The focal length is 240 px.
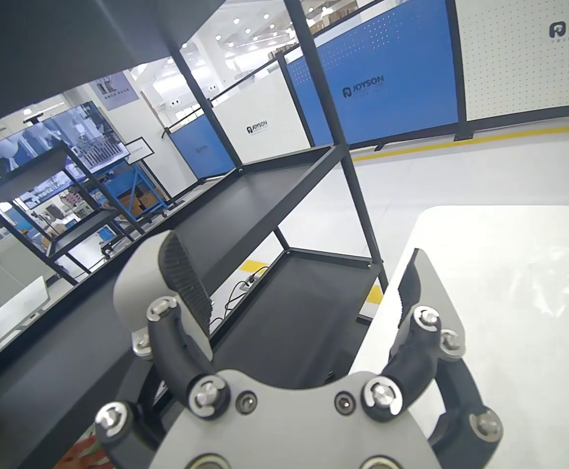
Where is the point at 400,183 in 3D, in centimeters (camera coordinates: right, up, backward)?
(85.9, 37.8, -169.3)

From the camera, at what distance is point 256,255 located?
1749 mm

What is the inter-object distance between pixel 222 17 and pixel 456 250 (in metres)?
4.973

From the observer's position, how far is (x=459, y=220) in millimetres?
315

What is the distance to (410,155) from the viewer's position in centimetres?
197.7

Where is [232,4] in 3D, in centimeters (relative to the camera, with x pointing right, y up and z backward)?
(-83.1, 358.4, -351.6)

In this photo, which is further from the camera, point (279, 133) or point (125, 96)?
point (125, 96)

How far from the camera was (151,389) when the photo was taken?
3.10 inches

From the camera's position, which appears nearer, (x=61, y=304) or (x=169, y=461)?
(x=169, y=461)

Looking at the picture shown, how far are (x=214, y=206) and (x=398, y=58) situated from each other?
209.0 cm

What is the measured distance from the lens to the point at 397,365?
6.4 centimetres

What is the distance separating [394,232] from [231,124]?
281.2 centimetres

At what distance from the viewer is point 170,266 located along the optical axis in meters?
0.097

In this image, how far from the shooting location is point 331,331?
545 millimetres

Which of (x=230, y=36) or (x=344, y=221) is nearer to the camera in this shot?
(x=344, y=221)

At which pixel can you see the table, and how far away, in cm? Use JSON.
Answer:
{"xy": [515, 254], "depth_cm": 23.9}

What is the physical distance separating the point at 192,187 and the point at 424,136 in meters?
3.824

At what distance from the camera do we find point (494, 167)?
137.9cm
